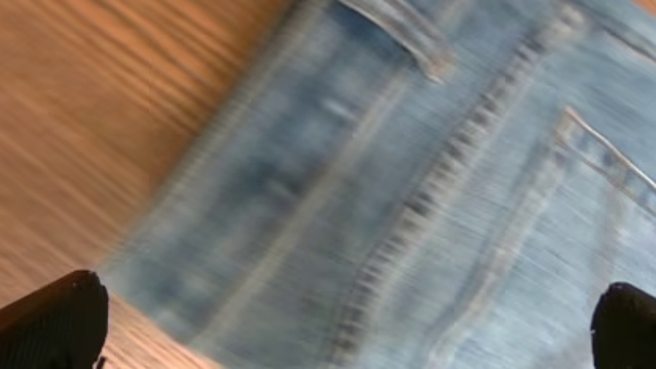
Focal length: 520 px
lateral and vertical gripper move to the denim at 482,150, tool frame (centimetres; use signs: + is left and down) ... (-5.7, 4.0)
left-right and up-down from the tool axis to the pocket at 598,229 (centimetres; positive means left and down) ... (-11.1, 7.4)
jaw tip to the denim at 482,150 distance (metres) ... 0.145
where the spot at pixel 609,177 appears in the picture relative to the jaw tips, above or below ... above
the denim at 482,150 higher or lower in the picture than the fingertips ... higher
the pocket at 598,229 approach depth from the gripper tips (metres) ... 0.116
